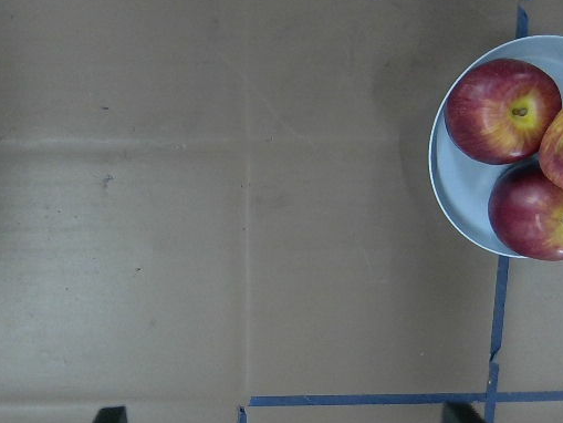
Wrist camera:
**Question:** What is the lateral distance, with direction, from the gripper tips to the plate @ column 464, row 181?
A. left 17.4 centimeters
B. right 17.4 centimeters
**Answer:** B

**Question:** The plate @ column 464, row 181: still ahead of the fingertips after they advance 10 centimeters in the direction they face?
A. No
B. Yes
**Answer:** B

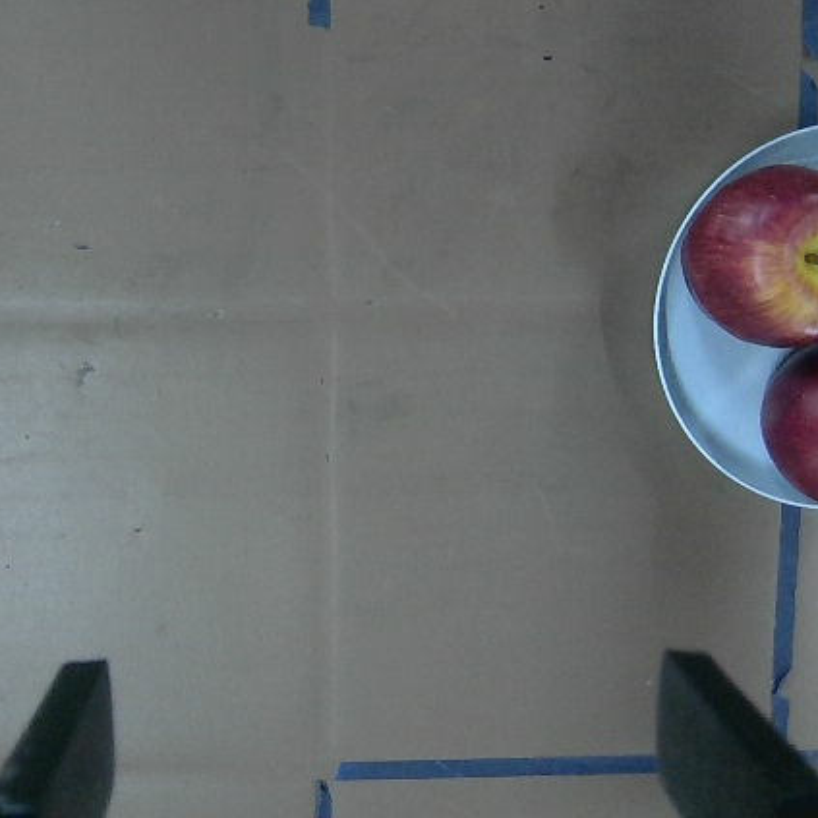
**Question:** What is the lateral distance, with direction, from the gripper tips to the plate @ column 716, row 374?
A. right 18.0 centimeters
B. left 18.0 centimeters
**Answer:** A

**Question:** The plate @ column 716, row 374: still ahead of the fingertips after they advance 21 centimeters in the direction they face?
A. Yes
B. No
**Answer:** A

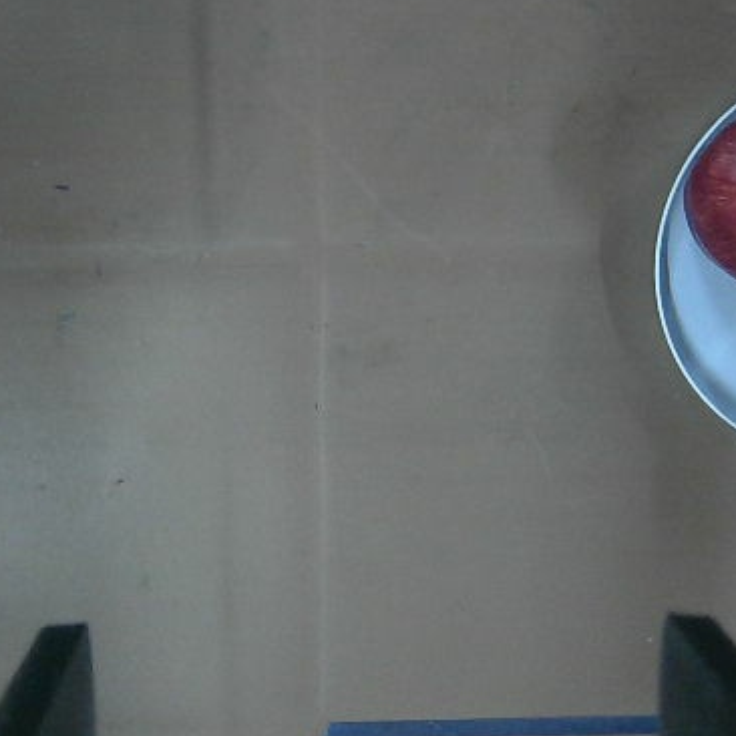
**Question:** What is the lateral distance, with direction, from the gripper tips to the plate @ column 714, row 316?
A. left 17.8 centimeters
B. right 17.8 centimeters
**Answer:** B

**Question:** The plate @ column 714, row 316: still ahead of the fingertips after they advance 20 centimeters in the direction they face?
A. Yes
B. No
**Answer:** A

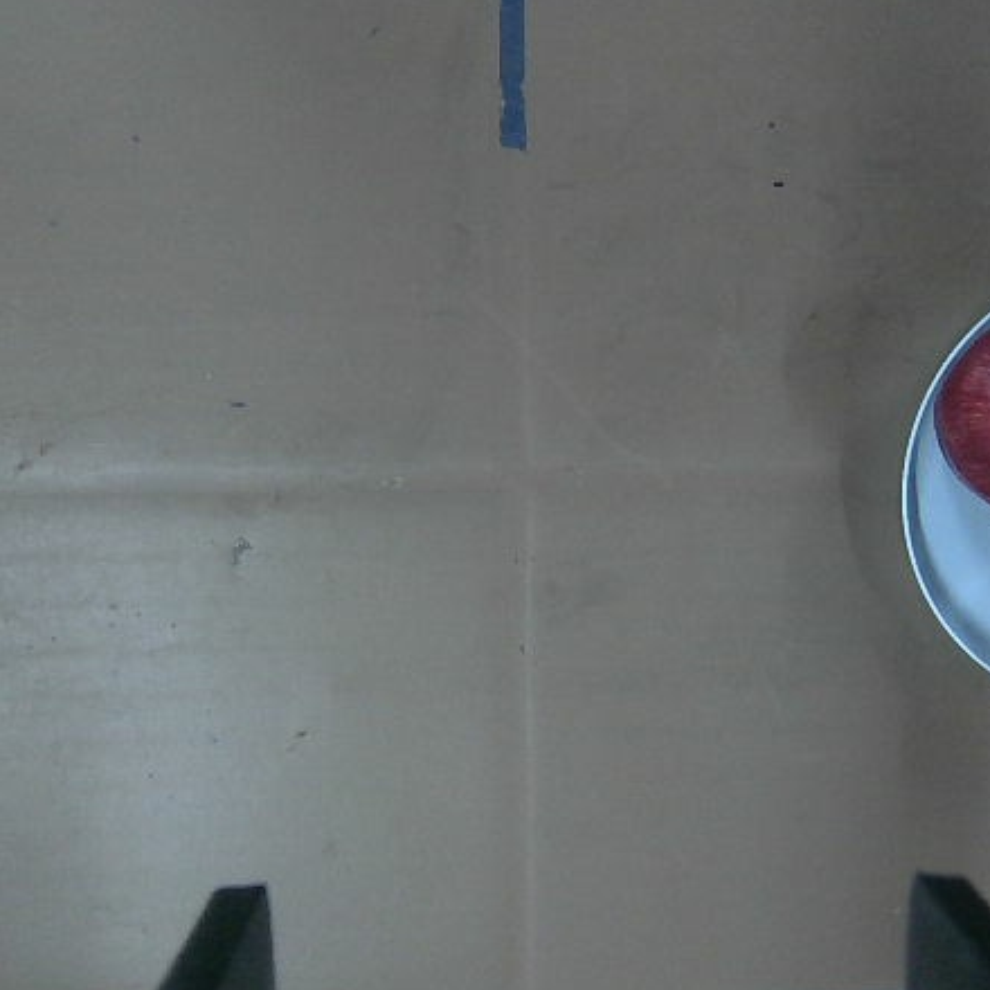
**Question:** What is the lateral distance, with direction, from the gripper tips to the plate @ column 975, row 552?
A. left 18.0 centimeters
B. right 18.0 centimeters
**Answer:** B

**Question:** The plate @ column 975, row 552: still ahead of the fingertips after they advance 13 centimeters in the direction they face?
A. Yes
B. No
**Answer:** A

